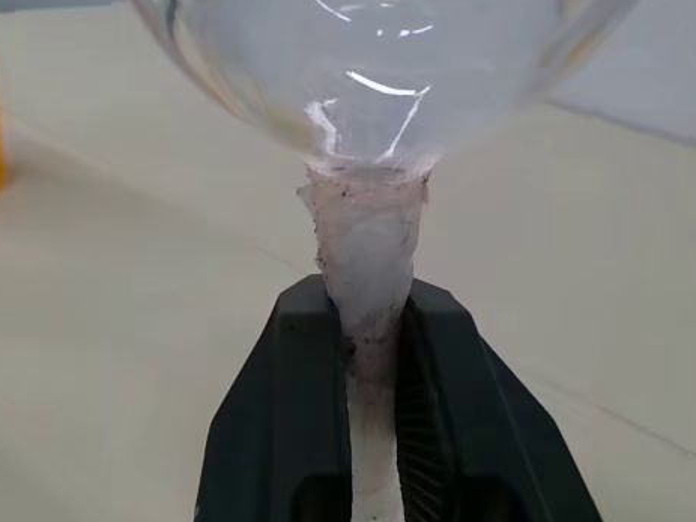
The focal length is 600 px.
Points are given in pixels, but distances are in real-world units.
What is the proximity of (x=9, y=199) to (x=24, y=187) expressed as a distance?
15 millimetres

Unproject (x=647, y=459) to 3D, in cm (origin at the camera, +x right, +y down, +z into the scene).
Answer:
(10.8, 7.2, 22.8)

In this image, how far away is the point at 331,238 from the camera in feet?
0.254

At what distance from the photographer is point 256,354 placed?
2.87 inches

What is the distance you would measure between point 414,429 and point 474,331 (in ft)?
0.048

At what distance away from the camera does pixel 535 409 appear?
70 mm

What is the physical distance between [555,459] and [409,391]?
2.0cm

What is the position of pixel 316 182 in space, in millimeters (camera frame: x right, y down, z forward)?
(-4, -10, 77)

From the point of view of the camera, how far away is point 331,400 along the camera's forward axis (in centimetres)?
6.5

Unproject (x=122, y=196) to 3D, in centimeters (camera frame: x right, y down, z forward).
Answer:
(-12.7, -3.6, 32.1)

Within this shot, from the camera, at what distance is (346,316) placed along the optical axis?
8.0 centimetres

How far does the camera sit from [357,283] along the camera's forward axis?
0.078 meters

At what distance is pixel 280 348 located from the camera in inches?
2.82

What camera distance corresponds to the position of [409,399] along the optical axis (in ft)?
0.258

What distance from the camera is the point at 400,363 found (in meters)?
0.083
